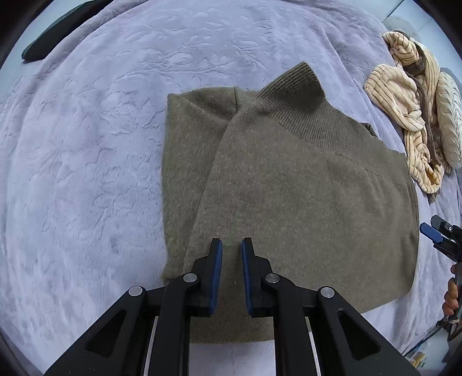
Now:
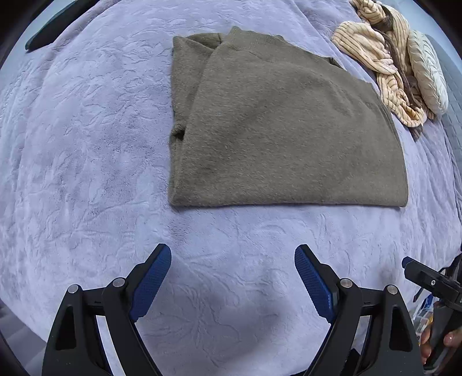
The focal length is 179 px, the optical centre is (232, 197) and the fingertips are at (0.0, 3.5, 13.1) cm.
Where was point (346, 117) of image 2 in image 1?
[375, 219]
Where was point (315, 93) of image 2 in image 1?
[351, 193]
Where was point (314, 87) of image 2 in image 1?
[351, 183]
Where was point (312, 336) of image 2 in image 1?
out of view
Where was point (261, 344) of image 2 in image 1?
out of view
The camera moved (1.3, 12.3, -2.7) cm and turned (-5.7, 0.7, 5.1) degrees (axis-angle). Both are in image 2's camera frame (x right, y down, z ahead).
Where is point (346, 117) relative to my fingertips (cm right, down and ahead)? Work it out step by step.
Same point in image 1: (375, 219)
Lens distortion: too large to triangulate
Depth by eye ~ 21.1 cm
Right of the camera ~ 17.3 cm
Down from the camera ~ -12.2 cm
From the fingertips = (right, down, depth) - fingertips = (17.3, -12.2, 21.1) - (0.0, 3.5, 13.1) = (17.3, -15.7, 8.0) cm
Is that point where the fingertips would close? no
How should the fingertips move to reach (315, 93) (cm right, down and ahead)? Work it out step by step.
Same point in image 1: (351, 193)
Lens distortion: too large to triangulate
Depth by eye ~ 20.6 cm
Right of the camera ~ 12.0 cm
Down from the camera ~ -15.0 cm
From the fingertips = (right, down, depth) - fingertips = (12.0, -15.0, 20.6) - (0.0, 3.5, 13.1) = (12.0, -18.5, 7.5) cm
Is that point where the fingertips would close? no
